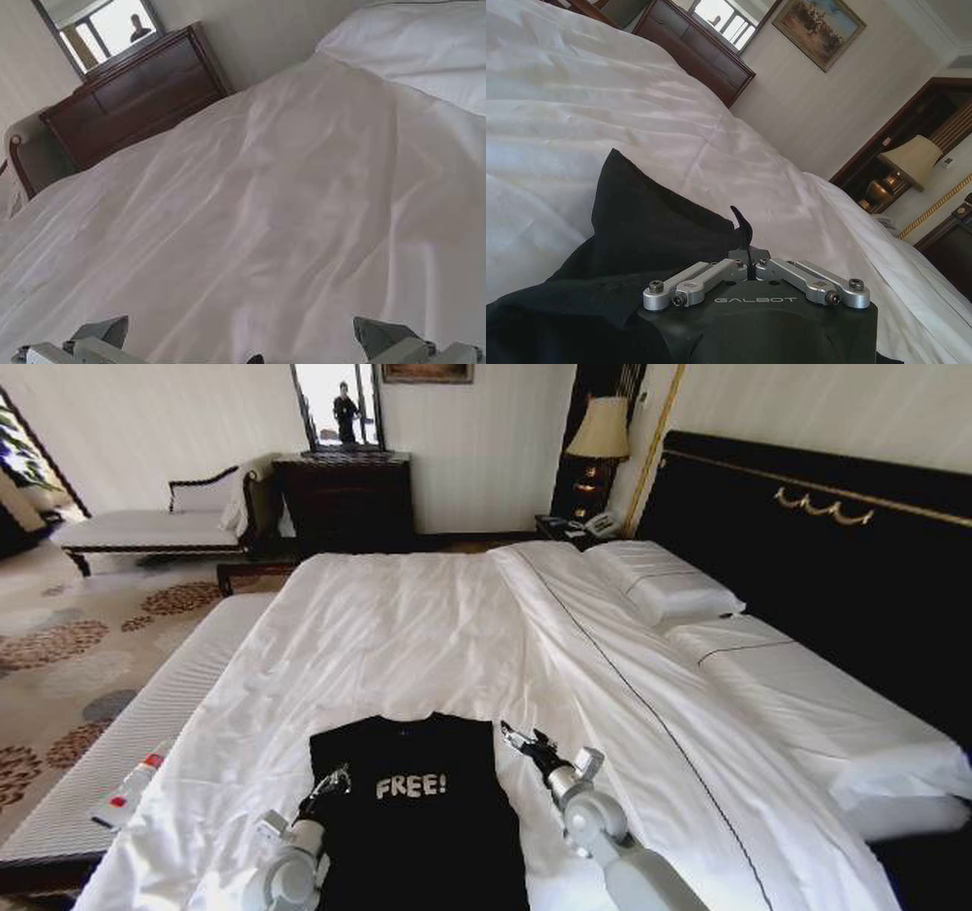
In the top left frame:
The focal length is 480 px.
1. How far are the white sheet near column 323, row 190 and the point at column 461, row 53 from each other?
a: 6 inches
b: 3 inches
c: 2 inches
d: 10 inches
d
2. how far away is the point at column 1, row 110 from the point at column 307, row 145
a: 135 inches
b: 73 inches
c: 464 inches
d: 251 inches
a
3. Between the point at column 240, row 108 and the point at column 195, row 107, how far is it?
a: 128 inches
b: 71 inches
b
4. How far is the point at column 1, row 110 from me, looking through this camera?
a: 313 inches
b: 209 inches
c: 93 inches
d: 140 inches
d
5. Given the point at column 461, row 53 and the point at column 176, row 76, return the one farther from the camera.
a: the point at column 461, row 53
b: the point at column 176, row 76
b
6. Tell me the distance from the viewpoint to the white sheet near column 323, row 190.
a: 37 inches
b: 14 inches
c: 23 inches
d: 58 inches
c
7. Tell me if the point at column 307, row 145 is beyond 49 inches from the camera.
a: Yes
b: No
b
